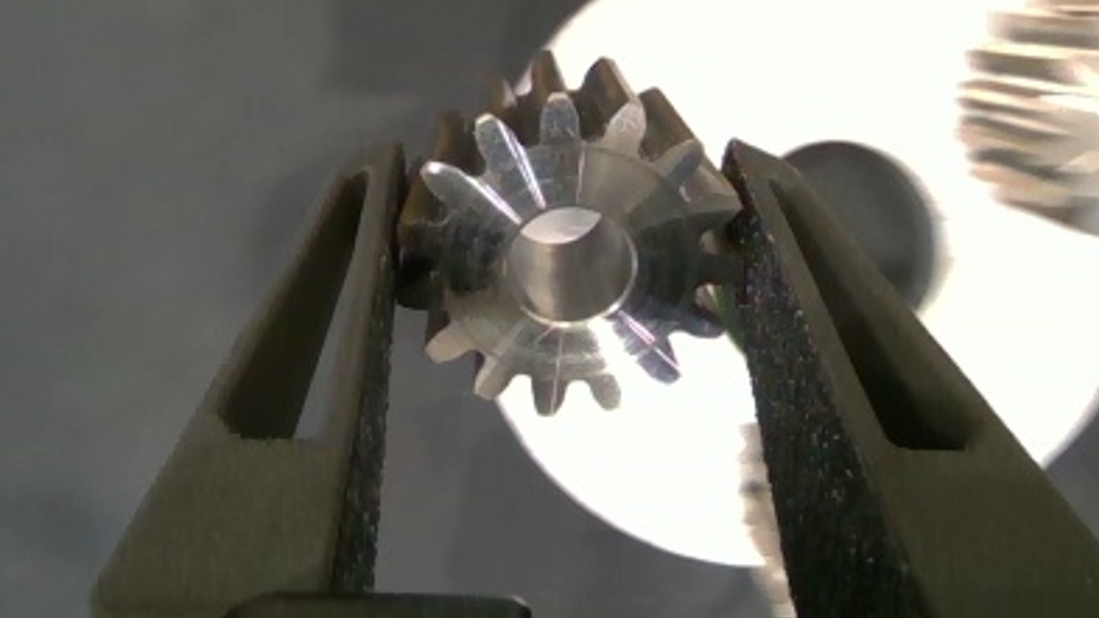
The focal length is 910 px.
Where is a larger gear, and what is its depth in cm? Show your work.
Location: (574, 258)
Endpoints: (577, 112), (586, 383)
Span in pixels = sqrt((586 - 577)^2 + (383 - 112)^2) = 271 px
Real span ≈ 3.4 cm
Depth = focal length * real span / span in pixels = 910 * 3.4 / 271 = 11.4 cm
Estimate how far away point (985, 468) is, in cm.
7.5
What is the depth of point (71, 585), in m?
0.202
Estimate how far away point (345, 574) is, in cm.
7.2
